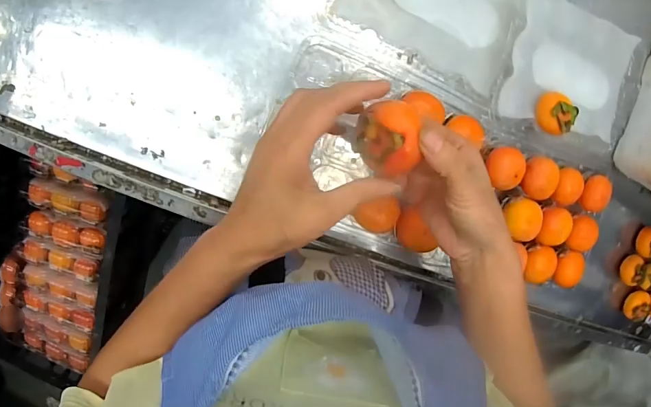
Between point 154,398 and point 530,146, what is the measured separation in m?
0.460

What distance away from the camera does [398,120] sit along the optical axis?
0.249 meters

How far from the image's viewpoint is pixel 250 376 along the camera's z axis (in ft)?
0.746

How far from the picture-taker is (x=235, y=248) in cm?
27.0

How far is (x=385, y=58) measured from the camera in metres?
0.417

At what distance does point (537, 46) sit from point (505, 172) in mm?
152

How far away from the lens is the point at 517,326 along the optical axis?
1.018ft

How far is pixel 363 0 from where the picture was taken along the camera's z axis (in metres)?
0.394

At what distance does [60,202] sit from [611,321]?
2.875ft

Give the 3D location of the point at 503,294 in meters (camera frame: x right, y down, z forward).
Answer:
(0.139, 0.071, 0.306)

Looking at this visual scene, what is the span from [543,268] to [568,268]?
4.1 centimetres

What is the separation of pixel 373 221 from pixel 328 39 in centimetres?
19.1

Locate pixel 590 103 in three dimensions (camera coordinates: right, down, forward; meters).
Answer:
(0.326, -0.127, 0.441)

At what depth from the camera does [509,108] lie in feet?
1.366

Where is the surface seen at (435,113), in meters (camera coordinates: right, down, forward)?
(0.109, -0.090, 0.404)

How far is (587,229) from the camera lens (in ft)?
1.536

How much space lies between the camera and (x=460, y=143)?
285mm
